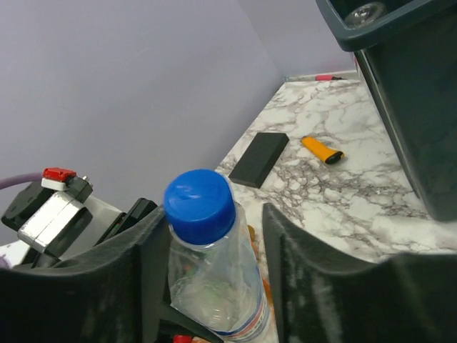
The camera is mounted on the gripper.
the blue cap width across: 28 millimeters
the blue cap vs the bottle at x=215, y=280 nearer: The blue cap
Euclidean the bin at x=405, y=51–the bottle at x=215, y=280: 220 millimeters
depth at the bin: 215 millimeters
